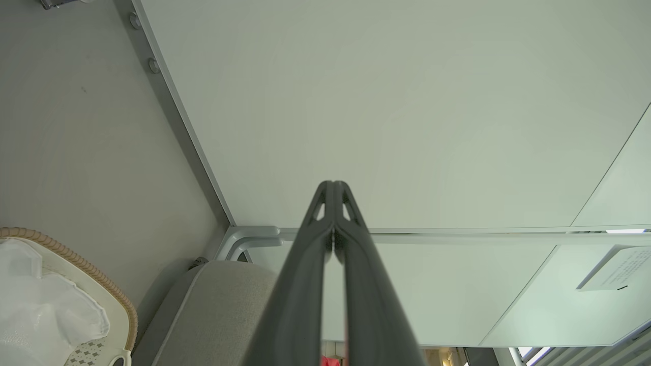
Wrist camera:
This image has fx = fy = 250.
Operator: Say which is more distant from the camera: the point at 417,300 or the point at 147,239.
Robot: the point at 417,300
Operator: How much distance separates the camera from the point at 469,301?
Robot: 111.1 cm
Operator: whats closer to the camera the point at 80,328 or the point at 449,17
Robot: the point at 80,328
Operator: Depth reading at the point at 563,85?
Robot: 55.3 cm
